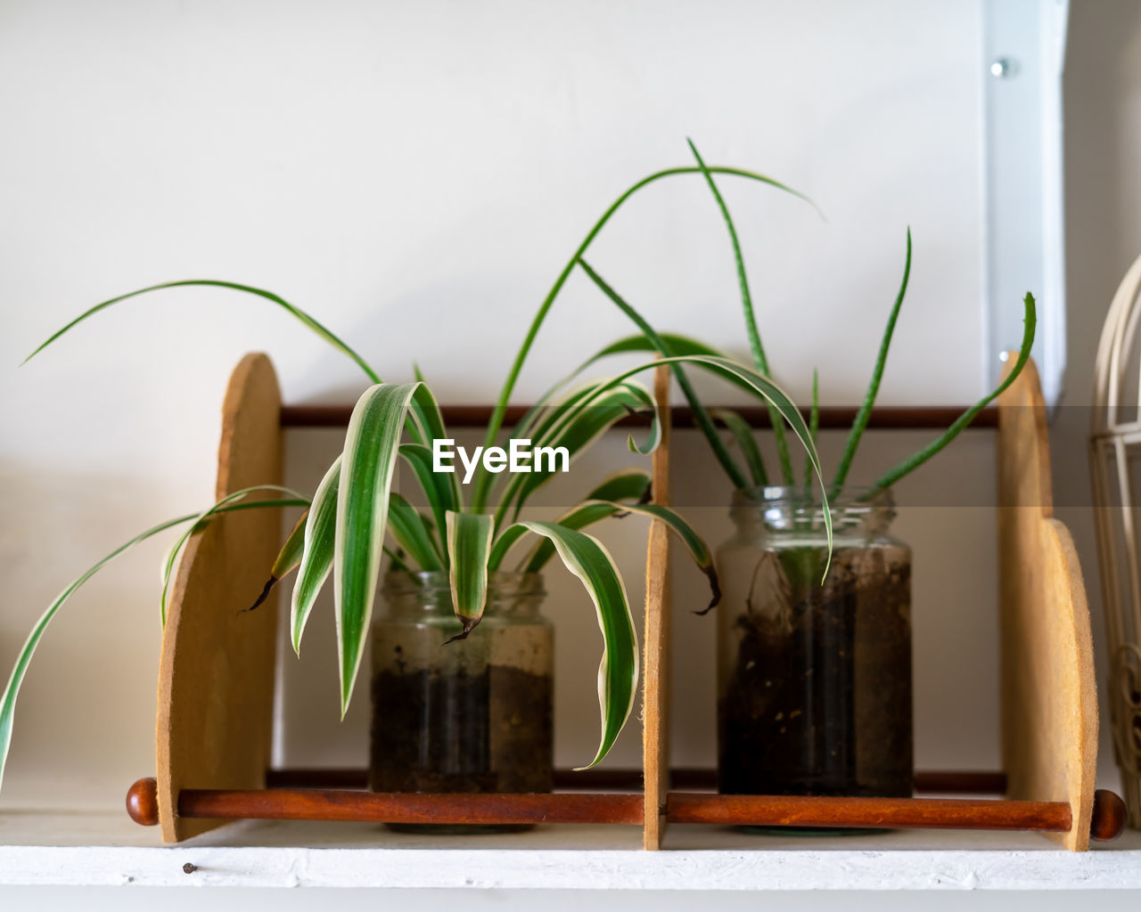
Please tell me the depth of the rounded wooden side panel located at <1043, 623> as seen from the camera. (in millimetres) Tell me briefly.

It's 557 mm away.

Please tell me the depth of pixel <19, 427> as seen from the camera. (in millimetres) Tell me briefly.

It's 667 mm away.

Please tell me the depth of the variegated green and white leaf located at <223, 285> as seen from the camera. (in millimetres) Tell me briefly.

It's 563 mm away.

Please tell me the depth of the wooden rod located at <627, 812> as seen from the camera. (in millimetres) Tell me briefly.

It's 507 mm away.

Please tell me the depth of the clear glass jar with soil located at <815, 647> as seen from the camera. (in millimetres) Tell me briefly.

It's 563 mm away.

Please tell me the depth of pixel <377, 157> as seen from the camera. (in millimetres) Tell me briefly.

It's 676 mm away.

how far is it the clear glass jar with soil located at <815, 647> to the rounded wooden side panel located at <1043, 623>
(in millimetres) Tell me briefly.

About 81 mm.

